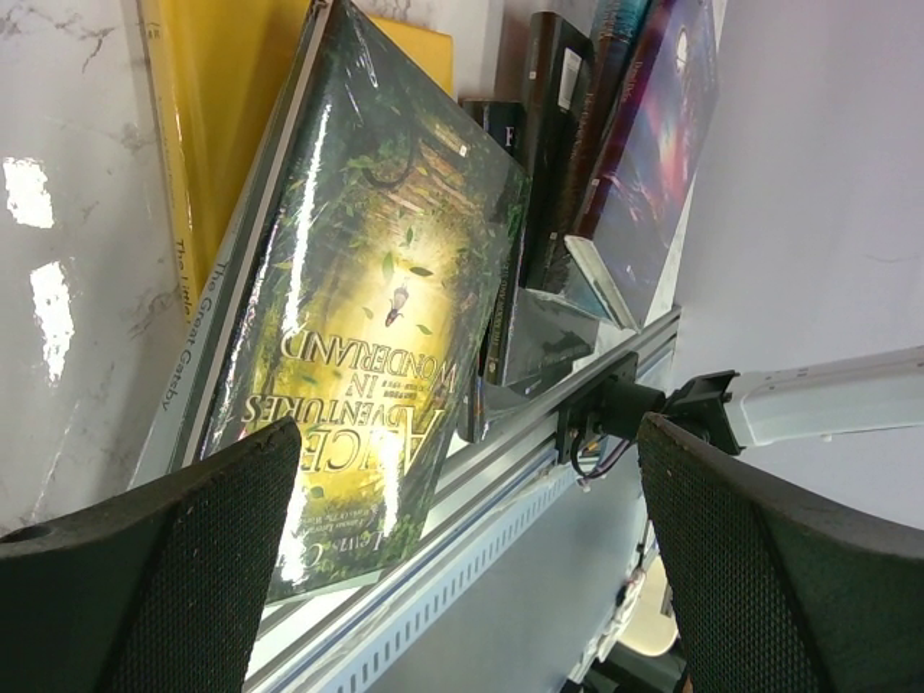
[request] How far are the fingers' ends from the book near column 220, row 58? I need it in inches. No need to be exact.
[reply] I estimate 6 in.
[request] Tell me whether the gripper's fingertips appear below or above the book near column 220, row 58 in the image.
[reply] The gripper's fingertips appear below the book near column 220, row 58 in the image.
